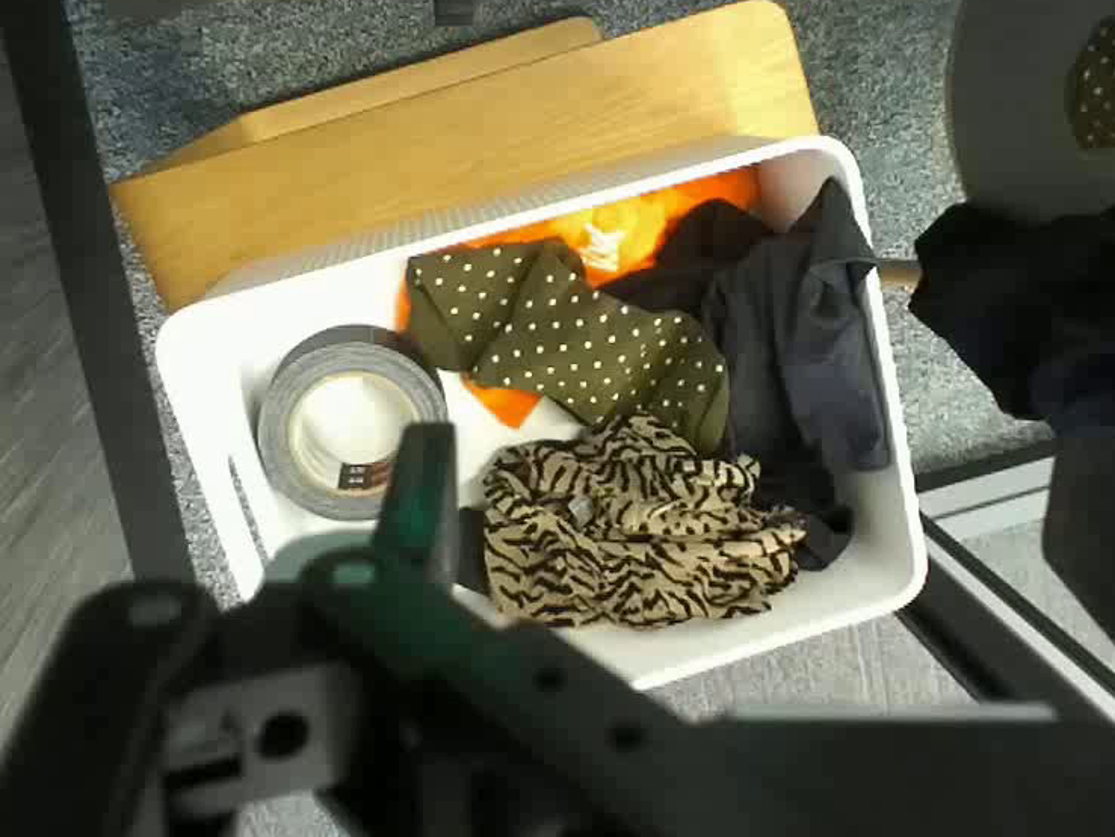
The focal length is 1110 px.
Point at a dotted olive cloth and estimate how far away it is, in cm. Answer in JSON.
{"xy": [576, 343], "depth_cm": 68.4}
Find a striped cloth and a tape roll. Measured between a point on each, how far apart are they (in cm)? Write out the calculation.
Striped cloth: at (633, 534), depth ~ 69.3 cm
Tape roll: at (316, 440), depth ~ 73.5 cm
Gap across the image ~ 21.4 cm
Depth gap = 73.5 - 69.3 = 4.2 cm
Total distance = sqrt(gap across the image**2 + depth gap**2) = sqrt(21.4**2 + 4.2**2) = 21.8 cm
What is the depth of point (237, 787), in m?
0.112
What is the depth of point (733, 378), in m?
0.680
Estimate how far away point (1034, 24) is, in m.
0.883
